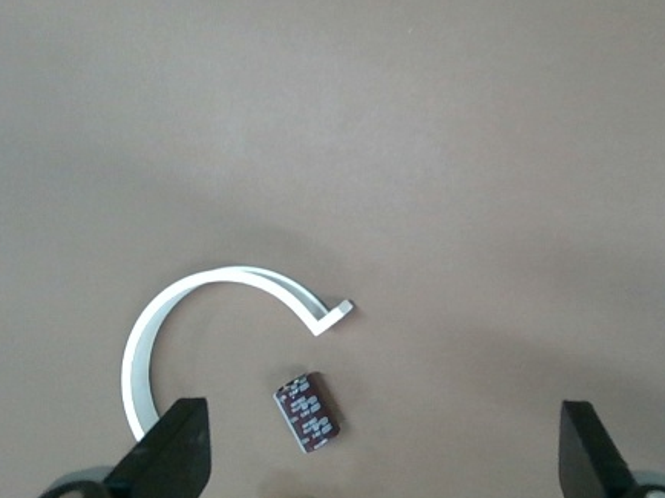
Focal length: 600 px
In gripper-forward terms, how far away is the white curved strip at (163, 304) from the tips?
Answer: That'd be 25.7 cm.
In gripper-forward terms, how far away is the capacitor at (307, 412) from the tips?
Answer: That'd be 23.4 cm.
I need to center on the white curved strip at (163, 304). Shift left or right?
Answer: Left, no doubt.
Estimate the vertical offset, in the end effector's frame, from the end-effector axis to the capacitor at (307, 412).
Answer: The gripper's vertical error to the capacitor at (307, 412), expressed in its own frame, is 9.9 cm down.
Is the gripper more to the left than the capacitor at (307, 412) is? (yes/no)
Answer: no
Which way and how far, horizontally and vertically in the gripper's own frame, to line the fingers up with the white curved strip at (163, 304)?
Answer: You'd move 17.5 cm to the left and 2.9 cm down.
